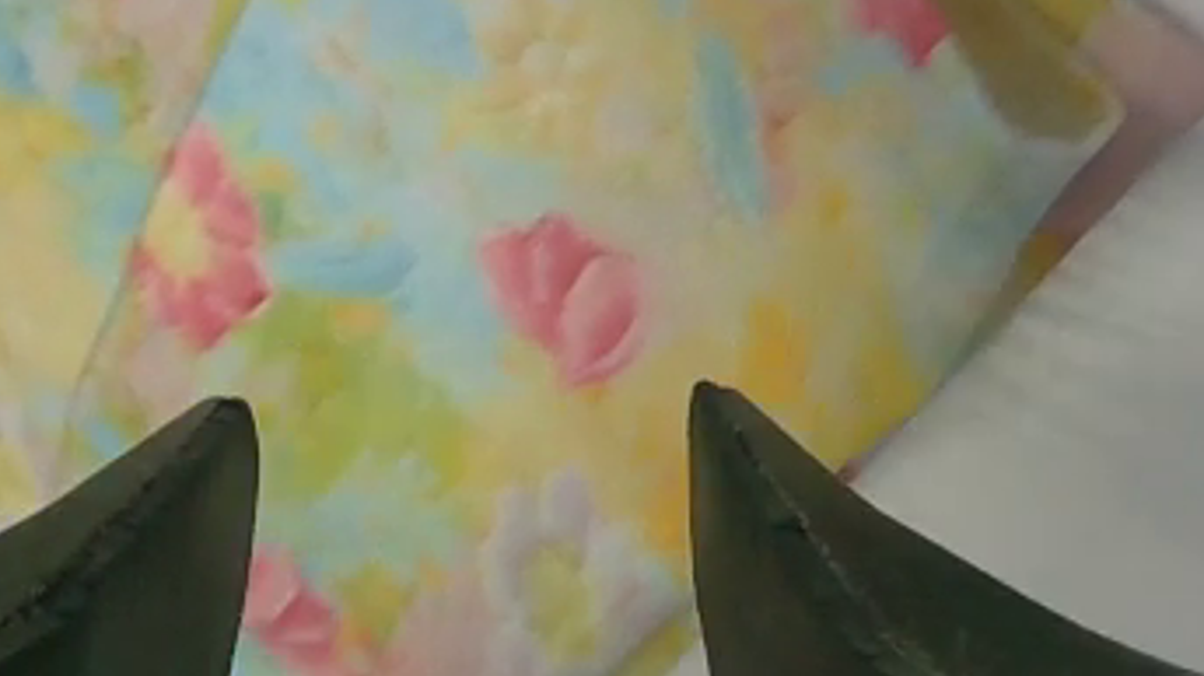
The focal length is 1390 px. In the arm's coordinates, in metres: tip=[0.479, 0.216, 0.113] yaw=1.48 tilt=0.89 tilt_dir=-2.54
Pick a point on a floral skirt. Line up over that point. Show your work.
Floral skirt: pixel (446, 96)
Where the gripper would land: (796, 277)
Offset right in the picture ≈ -0.064 m
Offset up in the picture ≈ 0.023 m
Picture right, in the arm's axes = (cos(yaw), sin(yaw)) = (cos(1.48), sin(1.48)) = (0.091, 0.996)
Picture up, in the arm's axes = (-sin(yaw), cos(yaw)) = (-0.996, 0.091)
Move = offset right · picture right + offset up · picture up = -0.064 · (0.091, 0.996) + 0.023 · (-0.996, 0.091) = (-0.029, -0.062) m
Goal = tip + move = (0.479, 0.216) + (-0.029, -0.062) = (0.450, 0.154) m
Distance to move = √((-0.029)² + (-0.062)²) = 0.068 m
Lined up before the move (within 0.02 m)? 0.068 ≥ 0.02, so no
